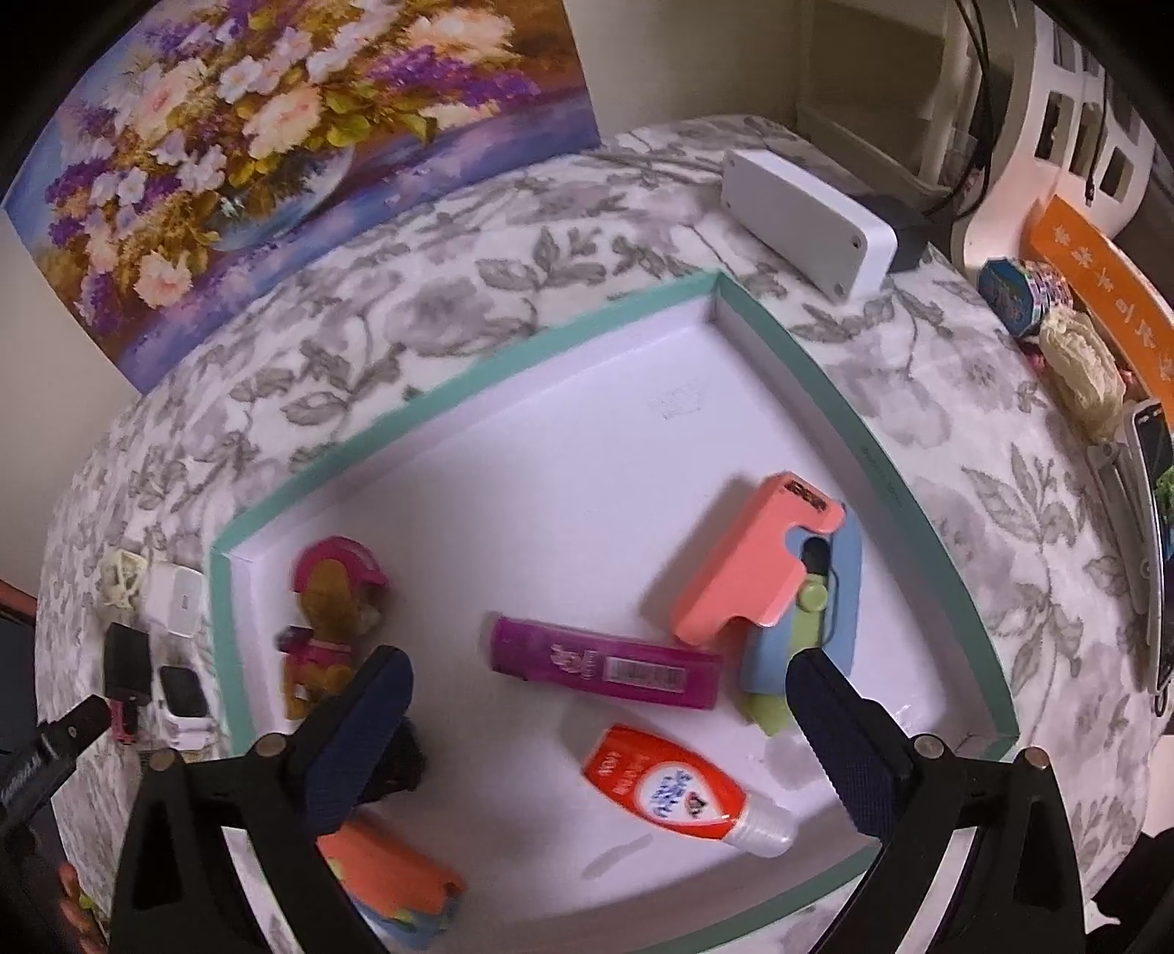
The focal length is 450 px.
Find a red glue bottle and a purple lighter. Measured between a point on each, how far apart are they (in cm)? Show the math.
Red glue bottle: pixel (661, 782), depth ≈ 11.7 cm
Purple lighter: pixel (602, 665), depth ≈ 14.1 cm
Offset in the image plane ≈ 3.6 cm
Depth offset = 14.1 - 11.7 = 2.4 cm
Straight-line distance = sqrt(offset in the image plane^2 + depth offset^2) = sqrt(3.6^2 + 2.4^2) = 4.3 cm
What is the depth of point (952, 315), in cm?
18.5
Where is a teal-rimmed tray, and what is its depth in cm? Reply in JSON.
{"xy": [470, 382], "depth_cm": 17.8}
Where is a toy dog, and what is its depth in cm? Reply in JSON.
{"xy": [331, 624], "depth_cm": 14.2}
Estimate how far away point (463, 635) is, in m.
0.16
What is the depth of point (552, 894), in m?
0.12
